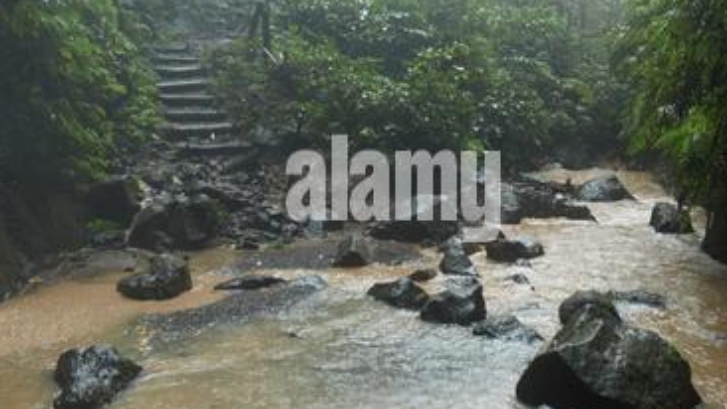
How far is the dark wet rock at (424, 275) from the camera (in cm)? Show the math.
Opposite edges: (408, 277), (437, 272)
Physical size ≈ 34.5 cm
Apparent size = √((437 − 408)² + (277 − 272)²) = 29 px
Focal length ≈ 760 px
Distance = focal length × physical size / apparent size = 760 × 34.5 / 29 = 904.1 cm
